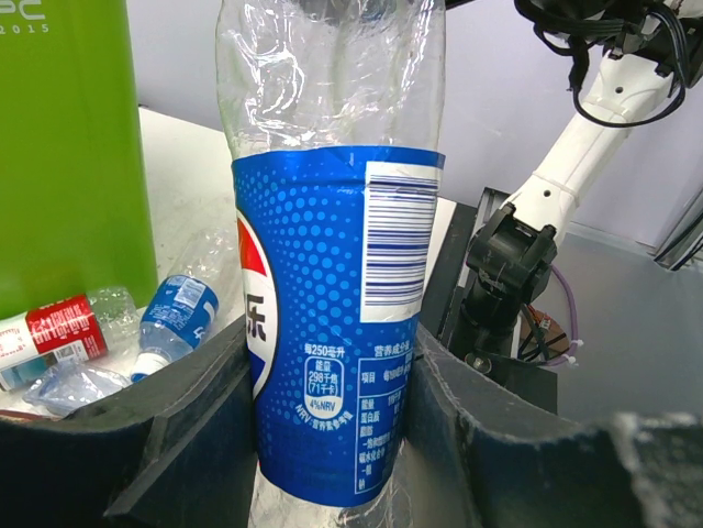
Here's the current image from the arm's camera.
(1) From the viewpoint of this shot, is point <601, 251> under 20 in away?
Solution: No.
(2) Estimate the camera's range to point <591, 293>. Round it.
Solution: About 26 in.
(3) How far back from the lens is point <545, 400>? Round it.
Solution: About 20 in.
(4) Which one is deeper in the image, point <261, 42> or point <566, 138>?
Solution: Point <566, 138>.
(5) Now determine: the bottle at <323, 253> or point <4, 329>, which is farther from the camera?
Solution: Point <4, 329>.
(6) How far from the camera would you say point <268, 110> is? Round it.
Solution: About 4 in.
